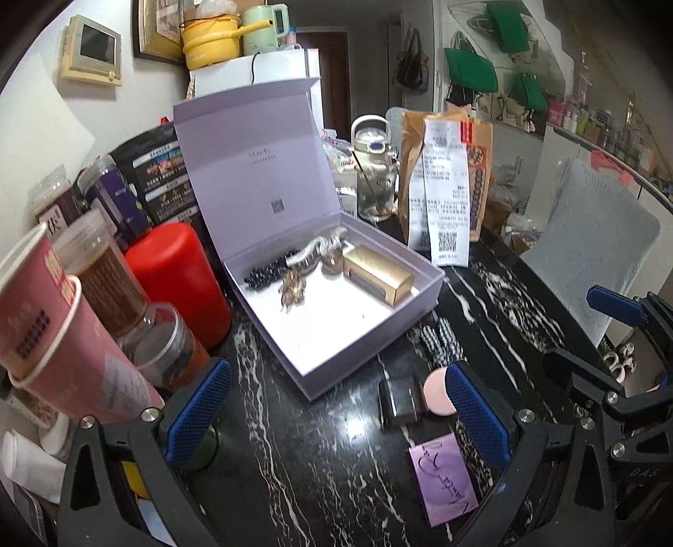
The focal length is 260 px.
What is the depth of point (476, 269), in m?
0.409
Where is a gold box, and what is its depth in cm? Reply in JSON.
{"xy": [386, 280], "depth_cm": 33.8}
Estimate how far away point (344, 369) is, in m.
0.272
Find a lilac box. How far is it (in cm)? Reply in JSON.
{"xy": [255, 162], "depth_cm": 34.3}
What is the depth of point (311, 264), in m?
0.407
